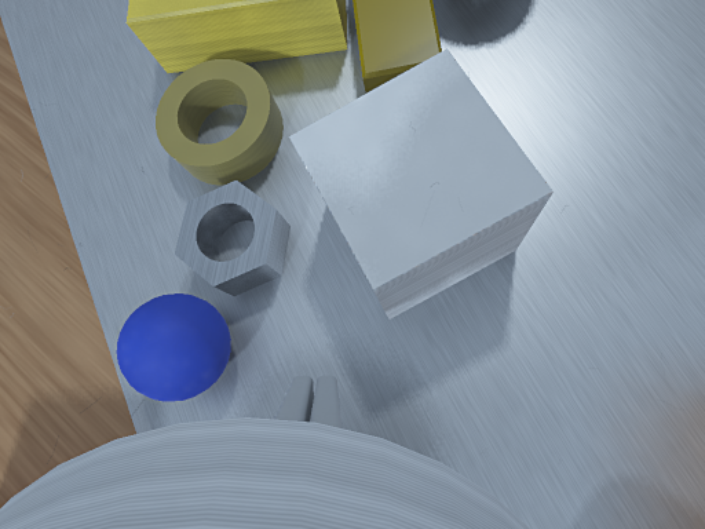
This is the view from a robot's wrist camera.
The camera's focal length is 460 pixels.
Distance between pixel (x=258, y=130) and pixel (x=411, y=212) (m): 0.092 meters
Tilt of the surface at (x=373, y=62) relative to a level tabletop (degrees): 0 degrees
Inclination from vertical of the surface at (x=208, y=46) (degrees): 0 degrees
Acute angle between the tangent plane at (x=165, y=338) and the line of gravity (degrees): 70 degrees
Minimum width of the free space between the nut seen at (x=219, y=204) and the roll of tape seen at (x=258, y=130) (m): 0.011 meters
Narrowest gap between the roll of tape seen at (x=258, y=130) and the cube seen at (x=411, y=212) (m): 0.035 meters
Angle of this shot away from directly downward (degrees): 17 degrees
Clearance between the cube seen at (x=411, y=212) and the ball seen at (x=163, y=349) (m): 0.055 meters
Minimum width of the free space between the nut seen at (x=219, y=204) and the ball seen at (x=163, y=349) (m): 0.006 meters
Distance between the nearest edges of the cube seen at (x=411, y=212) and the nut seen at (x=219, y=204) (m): 0.018 meters
